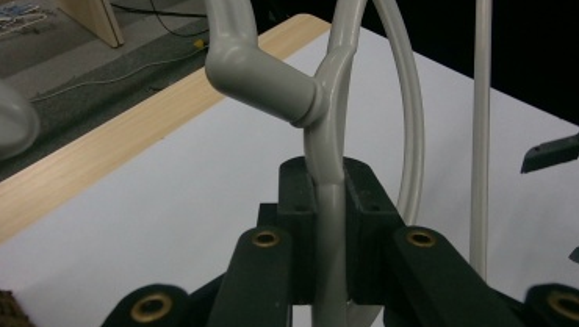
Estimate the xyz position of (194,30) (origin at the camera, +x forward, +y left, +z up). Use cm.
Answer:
(169.6, 47.4, 66.7)

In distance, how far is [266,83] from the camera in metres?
0.067

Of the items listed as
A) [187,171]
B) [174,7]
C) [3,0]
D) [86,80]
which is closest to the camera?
[187,171]

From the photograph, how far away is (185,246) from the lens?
1.095 feet

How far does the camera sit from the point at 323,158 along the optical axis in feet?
0.268

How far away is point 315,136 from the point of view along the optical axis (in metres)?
0.083

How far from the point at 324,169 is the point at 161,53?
5.518ft

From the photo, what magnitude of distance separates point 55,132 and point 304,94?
1477 mm

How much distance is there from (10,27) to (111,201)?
1808 millimetres

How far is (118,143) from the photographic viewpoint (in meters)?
0.432

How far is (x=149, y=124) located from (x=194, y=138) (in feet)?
0.267

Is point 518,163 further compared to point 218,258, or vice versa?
point 518,163

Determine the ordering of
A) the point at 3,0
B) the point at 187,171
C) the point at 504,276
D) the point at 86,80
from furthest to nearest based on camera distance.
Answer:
the point at 86,80, the point at 3,0, the point at 187,171, the point at 504,276

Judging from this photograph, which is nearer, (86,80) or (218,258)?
(218,258)

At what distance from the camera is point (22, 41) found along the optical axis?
5.173 ft

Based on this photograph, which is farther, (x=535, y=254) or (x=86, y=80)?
(x=86, y=80)

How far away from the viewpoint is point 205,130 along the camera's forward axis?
0.427m

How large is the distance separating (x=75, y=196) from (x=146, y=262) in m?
0.116

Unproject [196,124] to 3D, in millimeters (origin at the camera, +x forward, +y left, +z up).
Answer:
(433, 118, 50)

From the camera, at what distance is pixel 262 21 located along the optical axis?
4.867 ft

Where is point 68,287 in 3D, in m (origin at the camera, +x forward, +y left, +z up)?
(0.306, 0.199, -0.111)

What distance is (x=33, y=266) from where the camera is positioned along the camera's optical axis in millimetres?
315

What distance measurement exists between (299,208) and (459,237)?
1.090 feet
